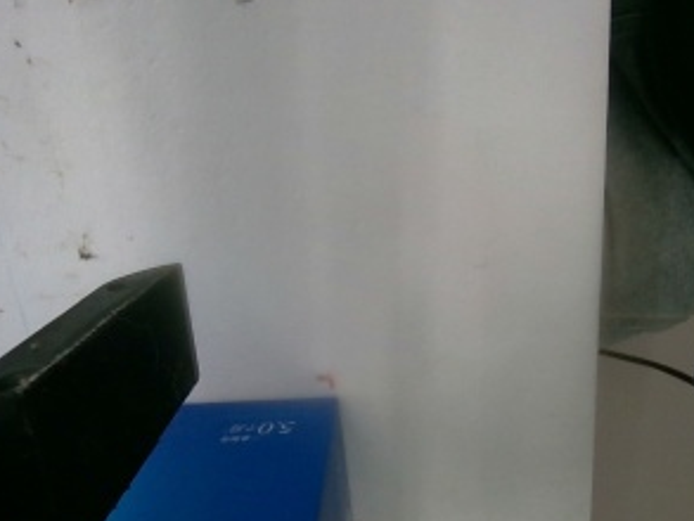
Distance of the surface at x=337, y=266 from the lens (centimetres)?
26.0
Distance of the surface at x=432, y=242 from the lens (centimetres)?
25.3
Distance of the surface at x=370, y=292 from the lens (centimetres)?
26.2
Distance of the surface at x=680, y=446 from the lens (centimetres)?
102.5
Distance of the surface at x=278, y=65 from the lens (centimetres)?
23.7
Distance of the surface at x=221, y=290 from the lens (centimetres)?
26.7
